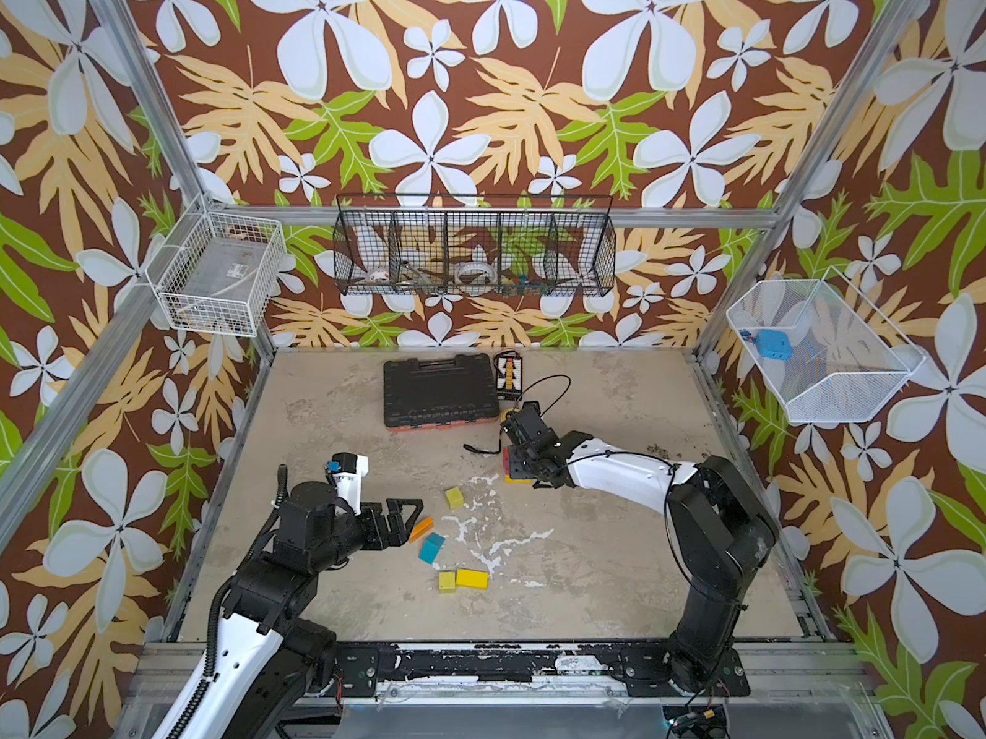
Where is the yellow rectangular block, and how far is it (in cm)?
(476, 579), 84.4 cm
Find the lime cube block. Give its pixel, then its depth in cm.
(455, 496), 93.2 cm
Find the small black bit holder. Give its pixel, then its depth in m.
(508, 365), 1.176 m
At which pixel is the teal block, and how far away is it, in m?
(432, 543), 0.873 m
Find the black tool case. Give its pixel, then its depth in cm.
(458, 391), 110.1 cm
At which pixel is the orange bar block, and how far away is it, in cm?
(423, 527), 89.1 cm
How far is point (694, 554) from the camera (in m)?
0.510
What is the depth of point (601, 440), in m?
0.670
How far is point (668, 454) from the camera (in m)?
1.030
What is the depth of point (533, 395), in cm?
114.1
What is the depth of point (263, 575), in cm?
53.2
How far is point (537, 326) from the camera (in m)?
1.209
